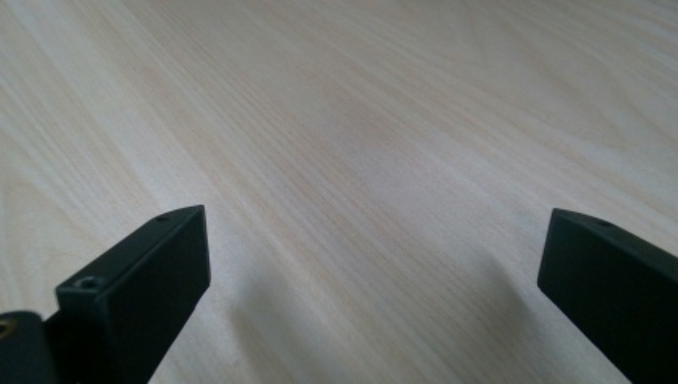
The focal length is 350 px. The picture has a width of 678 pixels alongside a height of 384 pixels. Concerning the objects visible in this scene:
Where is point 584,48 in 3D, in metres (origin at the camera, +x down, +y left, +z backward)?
(-0.058, -0.099, -0.138)

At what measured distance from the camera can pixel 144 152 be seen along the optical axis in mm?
130

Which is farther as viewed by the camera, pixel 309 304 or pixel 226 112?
pixel 226 112

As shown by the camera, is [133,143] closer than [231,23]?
Yes

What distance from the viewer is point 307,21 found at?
15.3cm

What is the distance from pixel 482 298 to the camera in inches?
4.08

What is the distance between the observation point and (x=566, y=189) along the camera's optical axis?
115 millimetres

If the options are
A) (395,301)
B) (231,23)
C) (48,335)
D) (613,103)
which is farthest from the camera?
(231,23)

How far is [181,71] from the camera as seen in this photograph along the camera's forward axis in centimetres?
14.5

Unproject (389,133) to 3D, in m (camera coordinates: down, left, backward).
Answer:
(-0.022, -0.019, -0.128)

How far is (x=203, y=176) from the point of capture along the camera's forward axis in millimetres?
125

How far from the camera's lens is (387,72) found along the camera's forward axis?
13.9cm

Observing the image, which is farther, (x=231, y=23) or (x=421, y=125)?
(x=231, y=23)

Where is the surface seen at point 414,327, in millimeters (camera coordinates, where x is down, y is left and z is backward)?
(39, -23, -101)

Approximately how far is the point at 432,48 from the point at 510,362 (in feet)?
0.383

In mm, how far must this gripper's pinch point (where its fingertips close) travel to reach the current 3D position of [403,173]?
22

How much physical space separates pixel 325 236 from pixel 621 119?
11.5cm

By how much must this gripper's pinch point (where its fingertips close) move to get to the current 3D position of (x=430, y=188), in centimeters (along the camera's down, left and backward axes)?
(-1.0, -2.3, -0.6)

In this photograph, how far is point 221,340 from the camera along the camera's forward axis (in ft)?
0.338

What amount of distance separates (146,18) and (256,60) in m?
0.062

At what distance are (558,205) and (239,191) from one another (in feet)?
0.354

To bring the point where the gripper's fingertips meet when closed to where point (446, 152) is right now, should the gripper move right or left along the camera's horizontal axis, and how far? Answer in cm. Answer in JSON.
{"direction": "right", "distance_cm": 3.0}

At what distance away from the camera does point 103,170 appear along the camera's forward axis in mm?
128

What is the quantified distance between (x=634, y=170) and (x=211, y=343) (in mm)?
148

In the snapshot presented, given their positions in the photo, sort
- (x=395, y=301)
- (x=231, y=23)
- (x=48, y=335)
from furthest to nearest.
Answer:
(x=231, y=23), (x=395, y=301), (x=48, y=335)

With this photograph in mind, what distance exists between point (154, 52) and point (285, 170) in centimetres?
8.6

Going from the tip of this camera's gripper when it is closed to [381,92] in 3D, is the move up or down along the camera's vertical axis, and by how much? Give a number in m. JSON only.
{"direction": "up", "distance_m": 0.048}
